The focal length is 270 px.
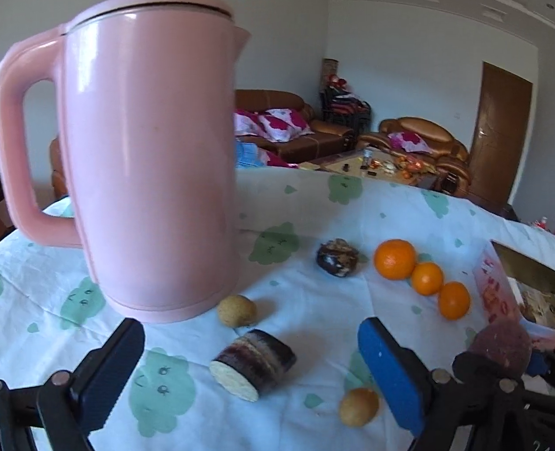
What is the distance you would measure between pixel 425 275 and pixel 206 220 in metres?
0.210

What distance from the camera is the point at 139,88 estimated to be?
118 millimetres

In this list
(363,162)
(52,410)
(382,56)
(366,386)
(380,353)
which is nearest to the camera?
(52,410)

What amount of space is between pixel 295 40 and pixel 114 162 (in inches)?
161.66

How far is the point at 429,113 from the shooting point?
340.5 centimetres

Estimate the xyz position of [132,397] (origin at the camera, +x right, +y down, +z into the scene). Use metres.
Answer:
(-0.090, 0.108, 0.127)

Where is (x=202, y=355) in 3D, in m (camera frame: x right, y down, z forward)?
(-0.051, 0.090, 0.167)

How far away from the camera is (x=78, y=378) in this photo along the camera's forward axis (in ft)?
0.176

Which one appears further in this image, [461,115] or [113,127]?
[461,115]

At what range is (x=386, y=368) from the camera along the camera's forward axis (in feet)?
0.265

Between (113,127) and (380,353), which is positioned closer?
(380,353)

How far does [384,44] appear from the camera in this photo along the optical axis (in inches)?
131.84

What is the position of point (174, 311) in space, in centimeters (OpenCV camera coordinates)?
(-7.8, 6.5, 18.7)

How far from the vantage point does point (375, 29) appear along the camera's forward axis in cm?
330.5

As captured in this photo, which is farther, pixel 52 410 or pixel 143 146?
pixel 143 146

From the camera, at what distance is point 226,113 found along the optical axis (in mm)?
170

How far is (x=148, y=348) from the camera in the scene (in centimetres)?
16.4

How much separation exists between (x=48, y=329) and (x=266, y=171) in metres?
0.297

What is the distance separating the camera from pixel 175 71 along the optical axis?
0.405 feet

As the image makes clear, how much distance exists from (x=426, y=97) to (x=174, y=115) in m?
4.417

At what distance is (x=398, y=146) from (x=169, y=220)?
3.475 m

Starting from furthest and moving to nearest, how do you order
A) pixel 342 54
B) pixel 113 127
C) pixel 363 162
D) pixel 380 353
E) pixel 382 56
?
pixel 342 54, pixel 382 56, pixel 363 162, pixel 113 127, pixel 380 353

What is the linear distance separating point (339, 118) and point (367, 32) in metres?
1.702
